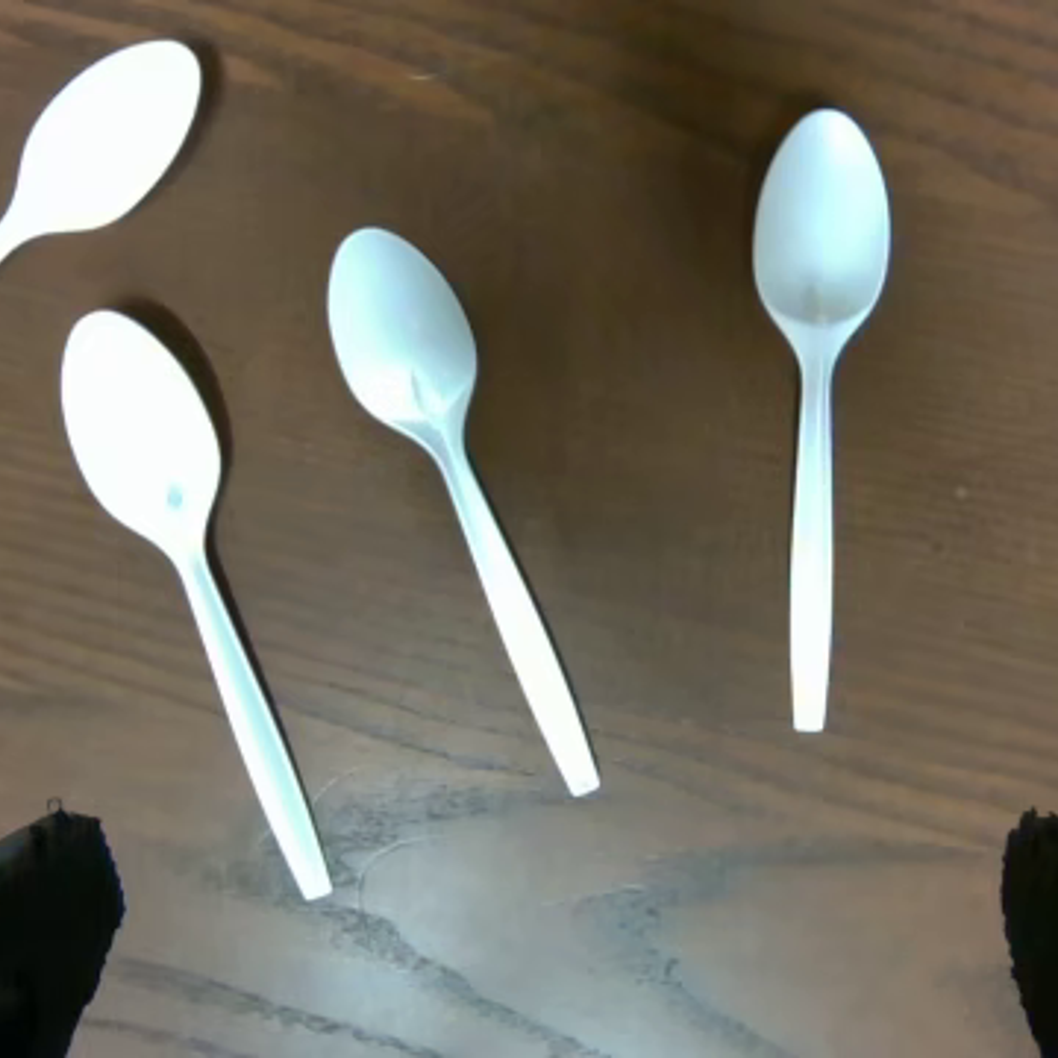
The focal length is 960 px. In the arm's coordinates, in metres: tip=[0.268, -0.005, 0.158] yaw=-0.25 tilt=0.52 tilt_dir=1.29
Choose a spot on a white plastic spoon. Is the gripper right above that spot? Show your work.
White plastic spoon: pixel (824, 233)
Where the gripper would land: (531, 690)
Offset right in the image ≈ 0.077 m
Offset up in the image ≈ 0.125 m
Image right, in the arm's axes = (cos(yaw), sin(yaw)) = (cos(-0.25), sin(-0.25)) = (0.969, -0.247)
Image up, in the arm's axes = (-sin(yaw), cos(yaw)) = (0.247, 0.969)
Move = offset right × image right + offset up × image up = 0.077 × (0.969, -0.247) + 0.125 × (0.247, 0.969) = (0.105, 0.102) m
Target = tip + move = (0.268, -0.005) + (0.105, 0.102) = (0.373, 0.097) m
Length of the move = √(0.105² + 0.102²) = 0.146 m
Lined up (within 0.02 m)? 0.146 ≥ 0.02, so no
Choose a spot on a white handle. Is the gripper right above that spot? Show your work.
White handle: pixel (251, 715)
Where the gripper would land: (531, 690)
Offset right in the image ≈ -0.077 m
Offset up in the image ≈ -0.008 m
Image right, in the arm's axes = (cos(yaw), sin(yaw)) = (cos(-0.25), sin(-0.25)) = (0.969, -0.247)
Image up, in the arm's axes = (-sin(yaw), cos(yaw)) = (0.247, 0.969)
Move = offset right × image right + offset up × image up = -0.077 × (0.969, -0.247) + (-0.008) × (0.247, 0.969) = (-0.077, 0.011) m
Target = tip + move = (0.268, -0.005) + (-0.077, 0.011) = (0.191, 0.006) m
Length of the move = √((-0.077)² + 0.011²) = 0.078 m
Lined up (within 0.02 m)? 0.078 ≥ 0.02, so no
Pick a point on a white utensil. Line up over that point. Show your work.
White utensil: pixel (119, 116)
Where the gripper would land: (531, 690)
Offset right in the image ≈ -0.116 m
Offset up in the image ≈ 0.155 m
Image right, in the arm's axes = (cos(yaw), sin(yaw)) = (cos(-0.25), sin(-0.25)) = (0.969, -0.247)
Image up, in the arm's axes = (-sin(yaw), cos(yaw)) = (0.247, 0.969)
Move = offset right × image right + offset up × image up = -0.116 × (0.969, -0.247) + 0.155 × (0.247, 0.969) = (-0.074, 0.179) m
Target = tip + move = (0.268, -0.005) + (-0.074, 0.179) = (0.194, 0.174) m
Length of the move = √((-0.074)² + 0.179²) = 0.194 m
Lined up already (within 0.02 m)? 0.194 ≥ 0.02, so no
